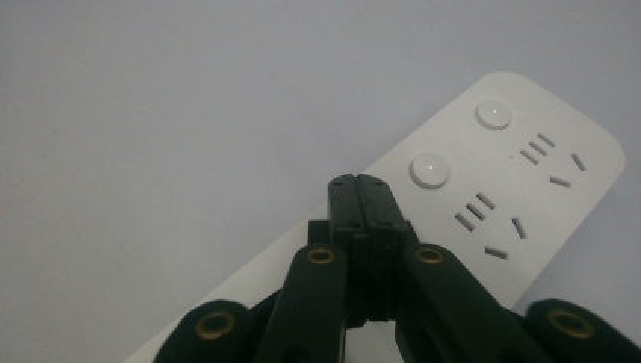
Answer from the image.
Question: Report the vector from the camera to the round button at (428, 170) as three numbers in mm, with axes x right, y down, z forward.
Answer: [41, -4, 124]

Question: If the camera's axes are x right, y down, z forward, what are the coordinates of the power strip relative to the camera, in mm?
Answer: [70, -3, 126]

